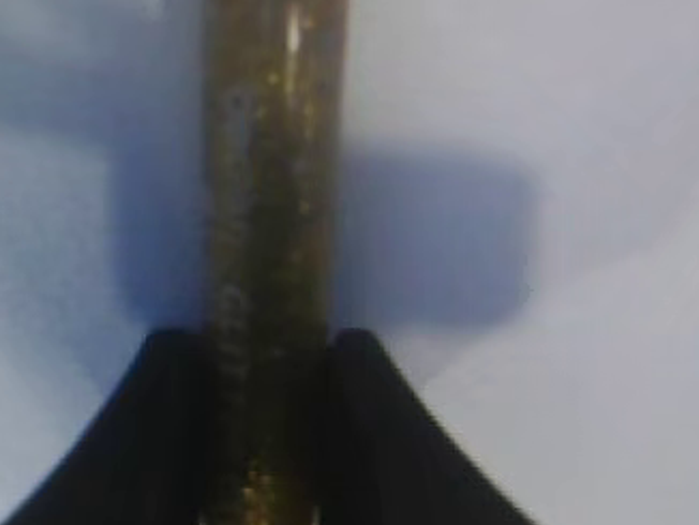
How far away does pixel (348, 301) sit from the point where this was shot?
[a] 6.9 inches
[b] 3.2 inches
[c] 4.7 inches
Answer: [c]
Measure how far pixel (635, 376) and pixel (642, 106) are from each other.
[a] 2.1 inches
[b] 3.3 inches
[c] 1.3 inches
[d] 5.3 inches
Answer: [c]
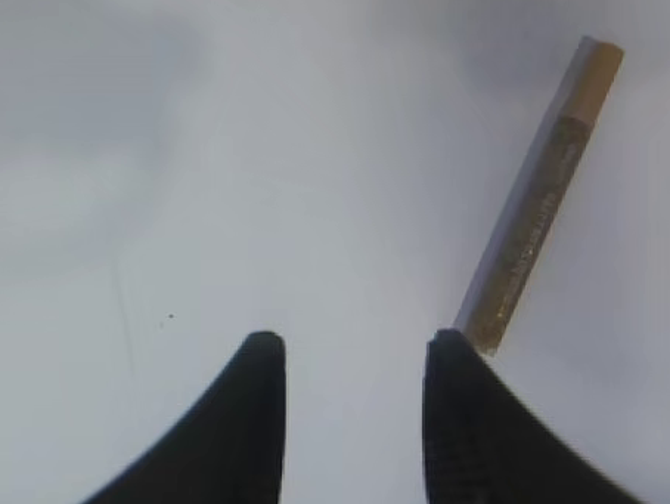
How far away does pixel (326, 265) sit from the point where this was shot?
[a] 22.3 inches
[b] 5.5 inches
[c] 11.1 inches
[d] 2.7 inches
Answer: [c]
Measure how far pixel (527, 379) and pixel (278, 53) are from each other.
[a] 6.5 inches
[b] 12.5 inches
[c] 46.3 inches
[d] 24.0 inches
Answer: [a]
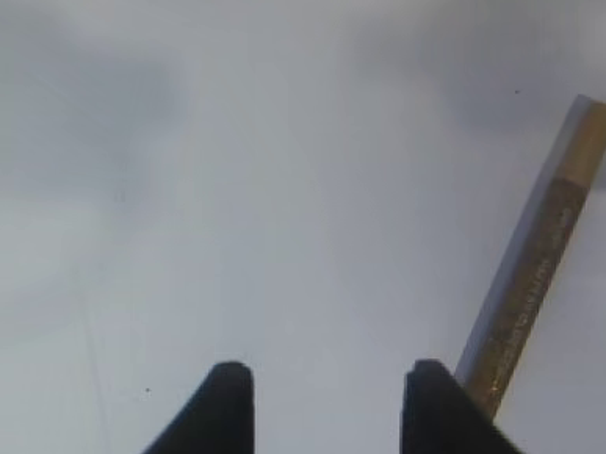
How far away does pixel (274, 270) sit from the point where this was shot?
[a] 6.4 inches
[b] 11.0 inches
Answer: [b]
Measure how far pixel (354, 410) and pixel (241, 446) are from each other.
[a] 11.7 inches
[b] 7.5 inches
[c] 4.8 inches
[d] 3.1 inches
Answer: [b]
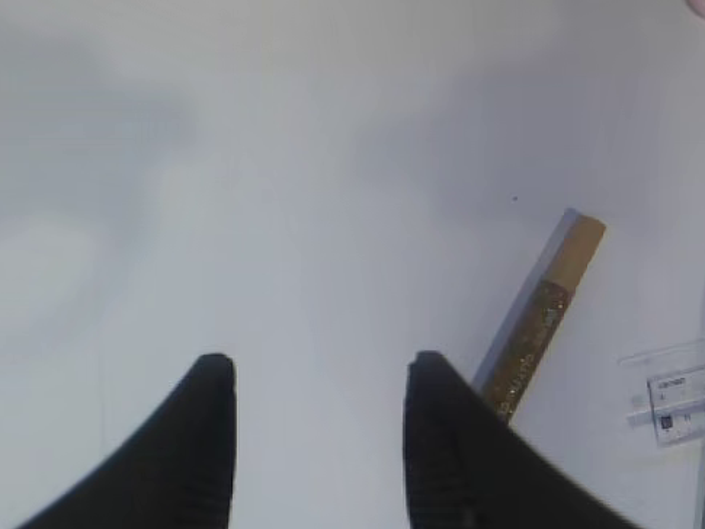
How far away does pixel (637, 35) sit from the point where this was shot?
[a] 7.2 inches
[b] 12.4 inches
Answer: [b]
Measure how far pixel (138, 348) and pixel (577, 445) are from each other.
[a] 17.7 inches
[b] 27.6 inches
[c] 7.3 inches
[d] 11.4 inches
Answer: [c]
